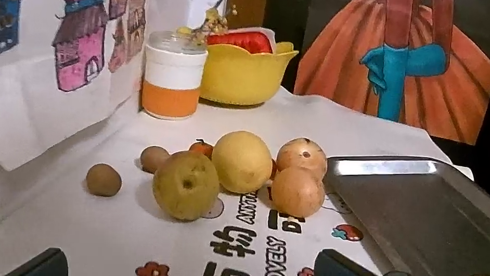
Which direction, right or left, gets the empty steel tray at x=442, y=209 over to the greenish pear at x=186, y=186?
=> Left.
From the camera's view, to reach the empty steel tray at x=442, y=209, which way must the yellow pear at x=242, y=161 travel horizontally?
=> Right.
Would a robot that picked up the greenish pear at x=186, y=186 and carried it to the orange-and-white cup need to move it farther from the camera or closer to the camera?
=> Farther.
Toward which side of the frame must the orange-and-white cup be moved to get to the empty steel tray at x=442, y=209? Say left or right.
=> Right.
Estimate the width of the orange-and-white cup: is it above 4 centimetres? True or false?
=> True.
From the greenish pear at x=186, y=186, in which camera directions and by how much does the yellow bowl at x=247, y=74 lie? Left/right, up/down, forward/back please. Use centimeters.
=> 8.7 centimetres right, 14.4 centimetres up and 27.5 centimetres forward.
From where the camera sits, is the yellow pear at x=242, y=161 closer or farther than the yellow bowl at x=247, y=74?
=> Closer.
